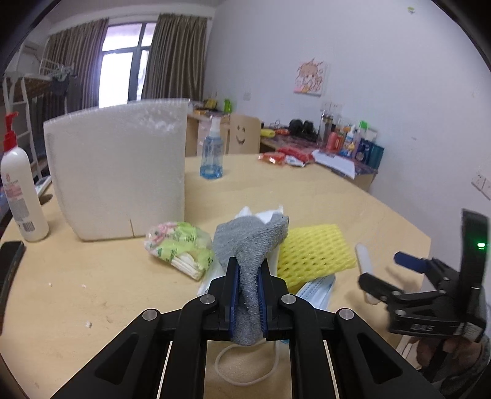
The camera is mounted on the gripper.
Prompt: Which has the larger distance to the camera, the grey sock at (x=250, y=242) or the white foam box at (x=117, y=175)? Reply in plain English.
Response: The white foam box is more distant.

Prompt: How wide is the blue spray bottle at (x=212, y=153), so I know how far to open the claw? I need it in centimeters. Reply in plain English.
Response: Looks like 4.3 cm.

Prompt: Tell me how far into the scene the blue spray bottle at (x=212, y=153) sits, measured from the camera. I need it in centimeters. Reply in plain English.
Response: Somewhere near 37.1 cm.

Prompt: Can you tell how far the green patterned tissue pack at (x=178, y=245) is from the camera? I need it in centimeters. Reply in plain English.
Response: 18.1 cm.

